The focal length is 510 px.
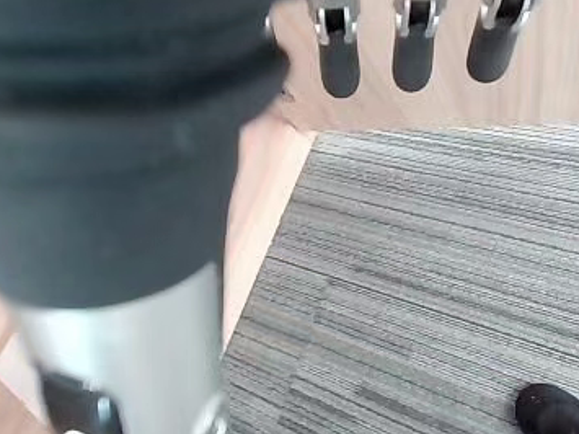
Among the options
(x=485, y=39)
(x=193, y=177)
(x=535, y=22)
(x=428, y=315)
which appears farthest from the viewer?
(x=428, y=315)

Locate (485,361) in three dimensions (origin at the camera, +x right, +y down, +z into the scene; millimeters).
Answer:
(219, 161, 566)

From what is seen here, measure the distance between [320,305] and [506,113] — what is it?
33.9cm

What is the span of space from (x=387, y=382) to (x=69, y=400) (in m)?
0.57

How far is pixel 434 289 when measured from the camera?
2.033ft

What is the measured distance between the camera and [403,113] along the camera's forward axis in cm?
70.3

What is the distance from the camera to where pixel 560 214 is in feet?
1.96

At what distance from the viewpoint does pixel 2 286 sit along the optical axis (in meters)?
0.06

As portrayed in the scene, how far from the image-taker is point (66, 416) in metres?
0.07

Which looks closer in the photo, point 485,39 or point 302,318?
point 485,39

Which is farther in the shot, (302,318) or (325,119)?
(325,119)

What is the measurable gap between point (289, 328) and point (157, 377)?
24.41 inches

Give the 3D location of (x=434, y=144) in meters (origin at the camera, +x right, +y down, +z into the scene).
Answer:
(0.200, -0.100, 0.701)

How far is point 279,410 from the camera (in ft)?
2.08

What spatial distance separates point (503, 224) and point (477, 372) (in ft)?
0.59

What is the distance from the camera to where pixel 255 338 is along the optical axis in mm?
688

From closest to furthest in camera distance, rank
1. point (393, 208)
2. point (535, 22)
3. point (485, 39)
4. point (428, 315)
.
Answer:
point (485, 39), point (535, 22), point (428, 315), point (393, 208)

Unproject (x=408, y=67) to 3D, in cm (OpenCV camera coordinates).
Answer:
(4.2, -5.3, 18.0)

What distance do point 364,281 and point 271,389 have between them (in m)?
0.18

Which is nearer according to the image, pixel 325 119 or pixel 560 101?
pixel 560 101

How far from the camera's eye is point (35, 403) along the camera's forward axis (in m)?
0.62

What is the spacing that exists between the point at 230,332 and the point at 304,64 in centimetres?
36.8

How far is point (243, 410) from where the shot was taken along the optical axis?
0.65 meters
